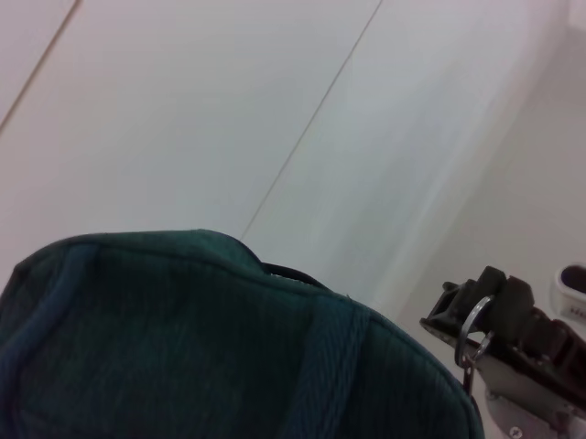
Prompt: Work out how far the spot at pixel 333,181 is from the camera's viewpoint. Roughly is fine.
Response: 831 millimetres.

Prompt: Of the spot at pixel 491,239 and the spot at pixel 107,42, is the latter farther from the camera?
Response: no

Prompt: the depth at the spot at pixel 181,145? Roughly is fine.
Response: Maybe 539 millimetres.

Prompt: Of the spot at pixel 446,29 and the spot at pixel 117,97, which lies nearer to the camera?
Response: That's the spot at pixel 117,97.

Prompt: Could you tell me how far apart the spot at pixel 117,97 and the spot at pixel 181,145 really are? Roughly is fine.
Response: That's roughly 96 millimetres.

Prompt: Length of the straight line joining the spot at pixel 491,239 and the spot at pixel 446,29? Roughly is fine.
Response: About 778 millimetres, straight-line.

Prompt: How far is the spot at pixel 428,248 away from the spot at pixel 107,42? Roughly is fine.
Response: Just about 1140 millimetres.

